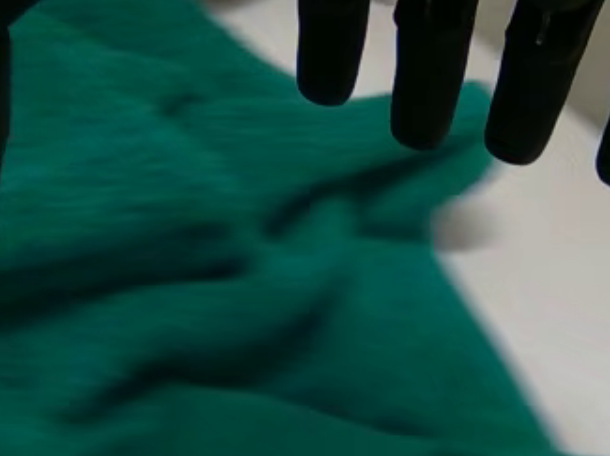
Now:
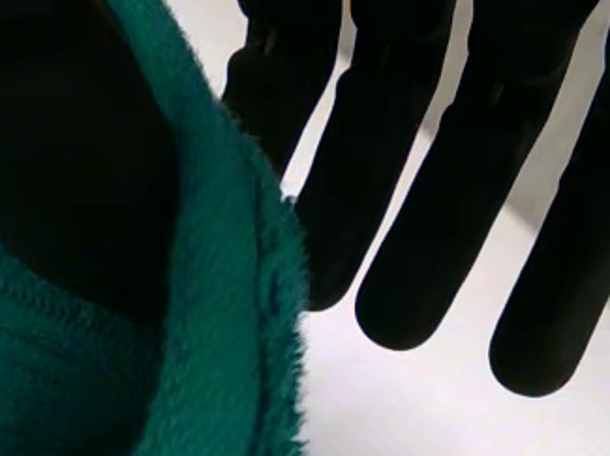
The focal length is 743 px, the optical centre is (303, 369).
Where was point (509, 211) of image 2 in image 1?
out of view
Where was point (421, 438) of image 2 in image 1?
out of view
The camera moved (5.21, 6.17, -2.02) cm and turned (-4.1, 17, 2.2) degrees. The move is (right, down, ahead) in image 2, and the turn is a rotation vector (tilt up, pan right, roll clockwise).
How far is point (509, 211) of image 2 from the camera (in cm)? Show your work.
In image 1: out of view, so can't triangulate
Depth by eye ≈ 60.2 cm
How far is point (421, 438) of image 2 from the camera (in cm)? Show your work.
In image 1: out of view, so can't triangulate
Depth by eye ≈ 31.9 cm
